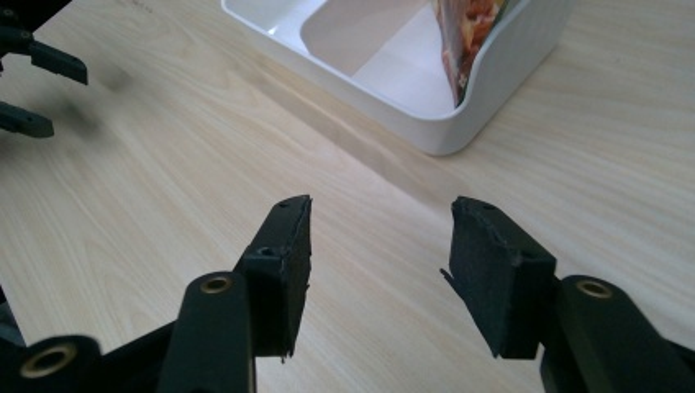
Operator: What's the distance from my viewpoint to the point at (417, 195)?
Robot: 21.7 cm
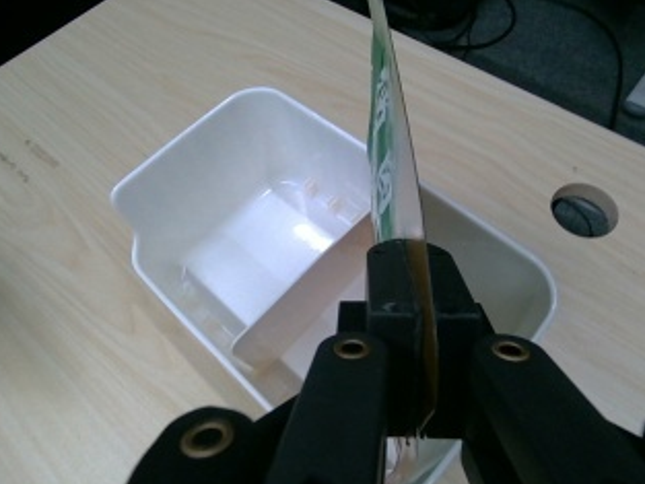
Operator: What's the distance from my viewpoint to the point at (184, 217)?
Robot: 32.2 cm
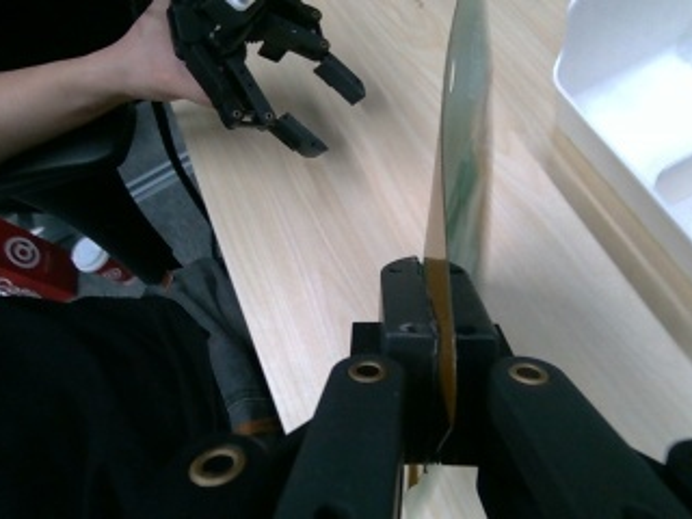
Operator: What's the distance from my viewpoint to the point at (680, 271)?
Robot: 27.9 cm
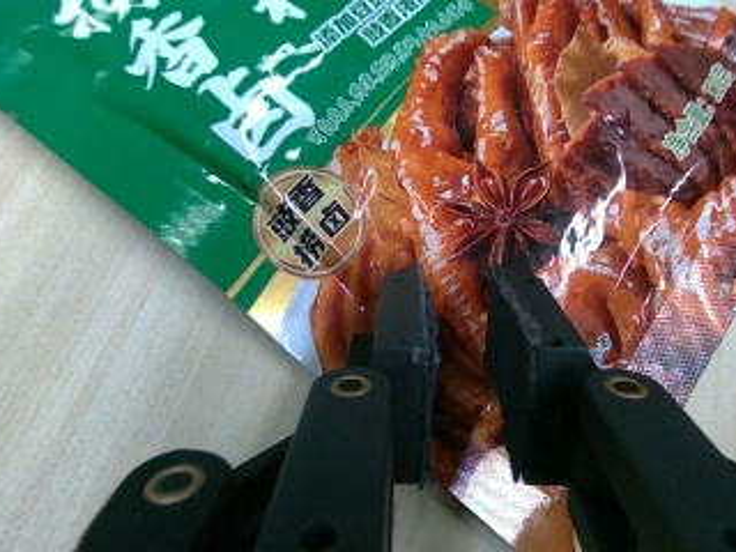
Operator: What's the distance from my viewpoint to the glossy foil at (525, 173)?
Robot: 11.9 cm
